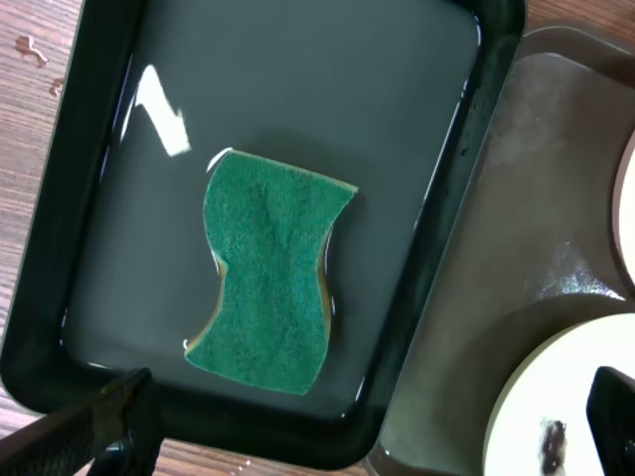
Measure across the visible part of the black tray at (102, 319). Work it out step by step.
Real size ≈ 18.7 cm
Edge pixels: (51, 151), (444, 245)
Size in pixels = √((444 - 51)² + (245 - 151)²) = 404 px
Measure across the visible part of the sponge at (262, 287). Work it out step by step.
Real size ≈ 11.5 cm
Edge pixels: (245, 384), (285, 165)
Size in pixels = √((285 - 245)² + (384 - 165)²) = 223 px
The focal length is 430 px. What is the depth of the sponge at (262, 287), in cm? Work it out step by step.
Depth = focal length × real size / size in pixels = 430 × 11.5 / 223 = 22.2 cm
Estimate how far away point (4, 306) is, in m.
0.23
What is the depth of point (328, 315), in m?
0.24
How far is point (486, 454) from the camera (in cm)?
26.4
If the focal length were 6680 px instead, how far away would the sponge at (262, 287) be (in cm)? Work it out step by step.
Depth = focal length × real size / size in pixels = 6680 × 11.5 / 223 = 344.5 cm
